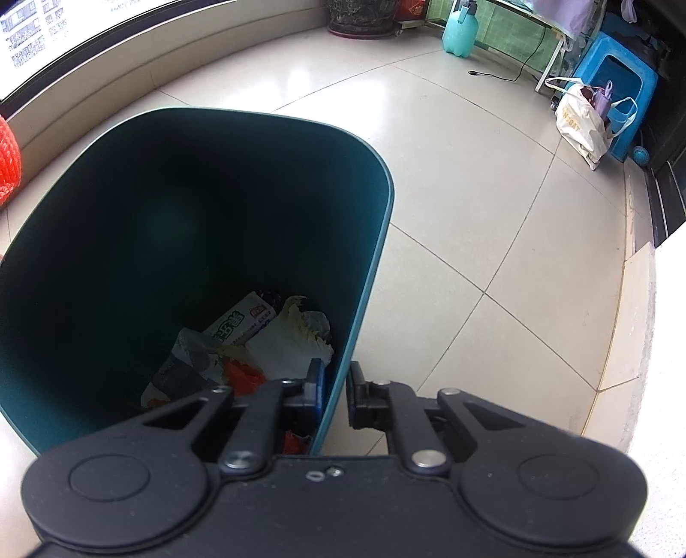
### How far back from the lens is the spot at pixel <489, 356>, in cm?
44.4 cm

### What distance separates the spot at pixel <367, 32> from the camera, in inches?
39.6 in

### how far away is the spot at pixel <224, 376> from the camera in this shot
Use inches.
12.7 in

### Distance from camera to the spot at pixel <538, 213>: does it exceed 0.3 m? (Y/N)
Y

